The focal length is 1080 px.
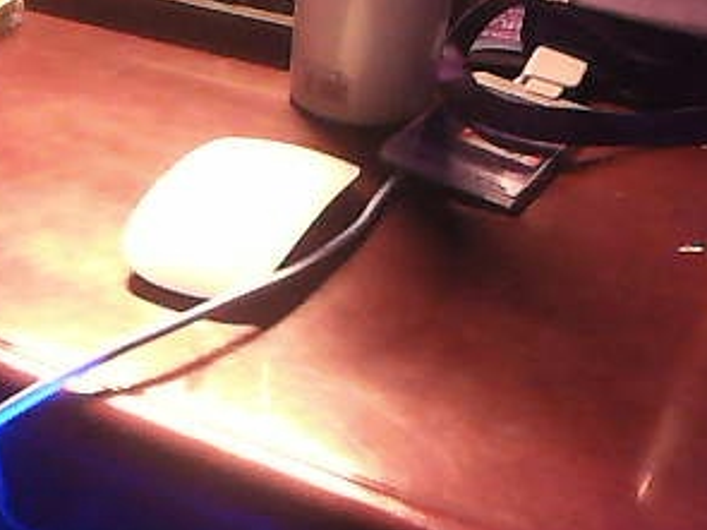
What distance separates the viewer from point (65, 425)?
308 mm

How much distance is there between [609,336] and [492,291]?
1.63 inches

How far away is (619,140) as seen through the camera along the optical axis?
0.485m

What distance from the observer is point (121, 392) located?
1.019 ft

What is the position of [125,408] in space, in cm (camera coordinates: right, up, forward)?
(-6.5, -4.1, 30.6)

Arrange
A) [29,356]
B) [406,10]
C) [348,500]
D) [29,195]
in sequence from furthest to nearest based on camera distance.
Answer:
1. [406,10]
2. [29,195]
3. [29,356]
4. [348,500]

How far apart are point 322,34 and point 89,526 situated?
0.239 meters

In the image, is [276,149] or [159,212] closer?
[159,212]

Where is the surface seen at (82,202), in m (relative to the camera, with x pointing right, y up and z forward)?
(-0.101, 0.024, 0.403)

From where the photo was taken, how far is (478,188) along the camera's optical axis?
0.433m

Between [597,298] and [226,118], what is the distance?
0.184 m

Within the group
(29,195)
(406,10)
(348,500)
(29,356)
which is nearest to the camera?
(348,500)

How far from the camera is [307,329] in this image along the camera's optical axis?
0.347 m

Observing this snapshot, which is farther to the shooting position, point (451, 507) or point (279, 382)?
point (279, 382)

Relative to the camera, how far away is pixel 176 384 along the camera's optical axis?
31.6 cm

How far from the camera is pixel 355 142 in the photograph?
0.470 m

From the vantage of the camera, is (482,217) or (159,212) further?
(482,217)

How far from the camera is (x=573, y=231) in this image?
421 millimetres

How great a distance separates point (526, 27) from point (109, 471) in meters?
0.339

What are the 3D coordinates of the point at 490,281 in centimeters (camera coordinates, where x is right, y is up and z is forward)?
(4.6, -0.6, 38.4)

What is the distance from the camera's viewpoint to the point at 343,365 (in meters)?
0.333

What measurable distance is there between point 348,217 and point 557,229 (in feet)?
0.257

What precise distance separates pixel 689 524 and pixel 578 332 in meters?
0.086
